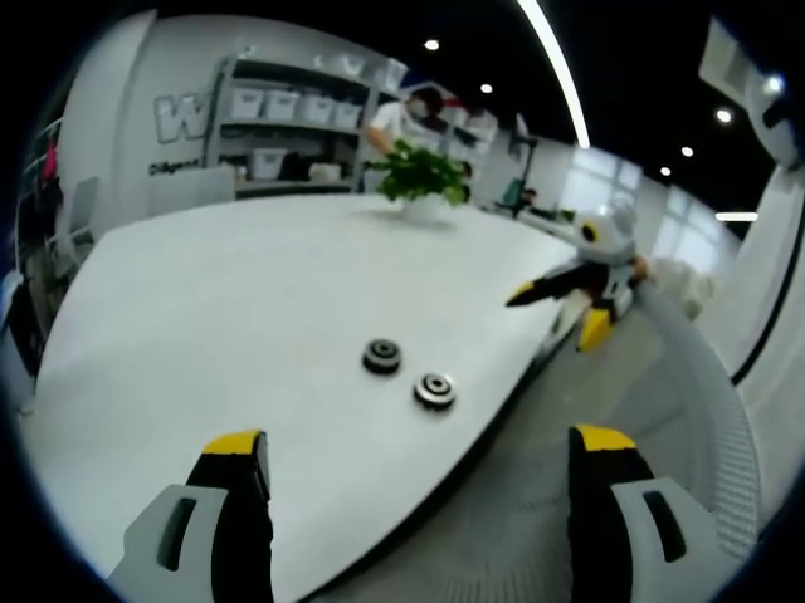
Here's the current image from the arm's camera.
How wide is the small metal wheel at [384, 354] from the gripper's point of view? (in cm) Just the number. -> 4.0
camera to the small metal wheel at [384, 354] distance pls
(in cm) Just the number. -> 28.2
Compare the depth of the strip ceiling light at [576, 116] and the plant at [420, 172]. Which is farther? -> strip ceiling light
